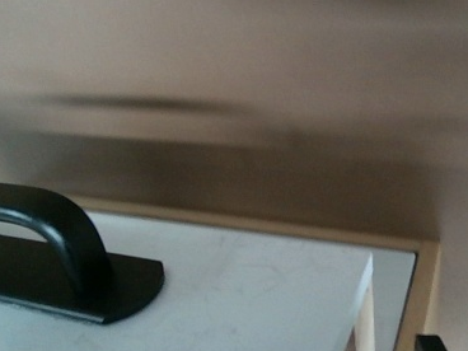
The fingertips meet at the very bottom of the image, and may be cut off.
Do you need to move left to be aligned with the handle at (43, 211)? Yes or no?
=> Yes.
